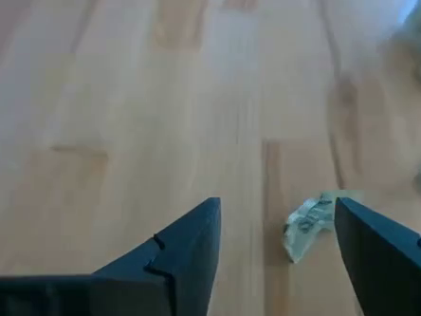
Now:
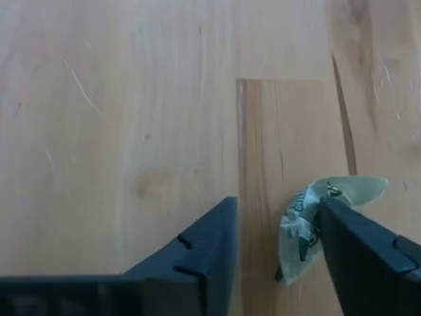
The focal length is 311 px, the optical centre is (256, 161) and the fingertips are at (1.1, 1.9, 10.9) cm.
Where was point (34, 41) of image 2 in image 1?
[132, 117]
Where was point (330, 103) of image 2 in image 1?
[326, 158]
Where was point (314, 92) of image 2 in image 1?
[315, 149]
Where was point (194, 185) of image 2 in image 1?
[232, 211]
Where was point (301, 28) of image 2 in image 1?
[307, 108]
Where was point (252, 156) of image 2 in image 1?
[272, 192]
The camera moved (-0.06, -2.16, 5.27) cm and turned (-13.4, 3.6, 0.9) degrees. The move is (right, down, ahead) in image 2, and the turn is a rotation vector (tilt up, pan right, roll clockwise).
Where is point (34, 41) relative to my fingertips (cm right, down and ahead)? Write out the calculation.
Same point in image 1: (132, 117)
Lens distortion: small
Without the rotation = (132, 117) rotated by (13.4, -3.6, -0.9) degrees = (98, 39)
Disparity in x = 98 - 34 = 64 px
Pixels from centre = 98 - 256 = -158 px
Depth = (focal length * move right - pixels from centre * move ahead) / disparity = (311 * (-0.06) - (-158) * 5.27) / 64 = (-18.66 - (-832.66)) / 64 = 814 / 64 = 12.7 cm
Right of the camera ~ -9.2 cm
Down from the camera ~ -5.0 cm
From the fingertips = (right, down, depth) - fingertips = (-9.2, -5.0, 12.7) - (1.1, 1.9, 10.9) = (-10.3, -6.9, 1.8) cm
Is that point where the fingertips would close? no
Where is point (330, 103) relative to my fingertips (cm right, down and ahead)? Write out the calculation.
Same point in image 1: (326, 158)
Lens distortion: small
Without the rotation = (326, 158) rotated by (13.4, -3.6, -0.9) degrees = (307, 83)
Disparity in x = 307 - 330 = -23 px
Pixels from centre = 307 - 256 = 51 px
Depth = (focal length * move right - pixels from centre * move ahead) / disparity = (311 * (-0.06) - 51 * 5.27) / (-23) = (-18.66 - 268.77) / (-23) = -287.43 / (-23) = 12.5 cm
Right of the camera = (x - centre x) * depth / focal length = (330 - 256) * 12.5 / 311 = 3.0 cm
Down from the camera = (y - centre y) * depth / focal length = (103 - 161) * 12.5 / 311 = -2.3 cm
From the fingertips = (right, down, depth) - fingertips = (3.0, -2.3, 12.5) - (1.1, 1.9, 10.9) = (1.9, -4.2, 1.6) cm
Is that point where the fingertips would close? no
